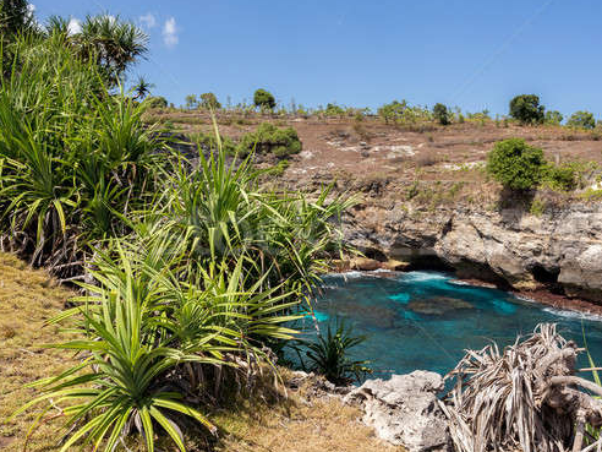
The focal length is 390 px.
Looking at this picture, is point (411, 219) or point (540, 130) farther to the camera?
point (540, 130)

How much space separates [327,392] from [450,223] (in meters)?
16.0

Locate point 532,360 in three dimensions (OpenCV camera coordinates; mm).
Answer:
(2192, 1271, 3555)

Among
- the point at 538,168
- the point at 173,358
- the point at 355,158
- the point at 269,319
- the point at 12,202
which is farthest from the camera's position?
the point at 355,158

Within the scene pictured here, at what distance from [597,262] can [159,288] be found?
53.9 feet

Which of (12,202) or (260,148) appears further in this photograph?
(260,148)

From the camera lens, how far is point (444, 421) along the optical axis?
368cm

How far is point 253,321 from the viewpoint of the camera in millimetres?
3872

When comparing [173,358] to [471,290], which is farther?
[471,290]

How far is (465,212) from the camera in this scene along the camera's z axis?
717 inches

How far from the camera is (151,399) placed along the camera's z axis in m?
3.14

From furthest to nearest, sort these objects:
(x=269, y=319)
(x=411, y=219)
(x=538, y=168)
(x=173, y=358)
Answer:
(x=411, y=219), (x=538, y=168), (x=269, y=319), (x=173, y=358)

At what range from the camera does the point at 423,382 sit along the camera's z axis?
4.07 meters

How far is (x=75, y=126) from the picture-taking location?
6070mm

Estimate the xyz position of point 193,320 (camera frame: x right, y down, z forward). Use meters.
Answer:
(-0.92, 0.81, 3.40)

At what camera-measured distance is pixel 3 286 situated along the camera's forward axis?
5.42 m

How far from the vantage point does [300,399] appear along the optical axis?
4.27 metres

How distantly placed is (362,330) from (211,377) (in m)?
9.27

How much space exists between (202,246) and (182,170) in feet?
2.88

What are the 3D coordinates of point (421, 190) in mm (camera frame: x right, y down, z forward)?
(6270, -1841, 19927)

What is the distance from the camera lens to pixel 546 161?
16.8 meters

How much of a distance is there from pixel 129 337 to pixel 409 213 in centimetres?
1813

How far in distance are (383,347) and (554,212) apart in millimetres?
10114
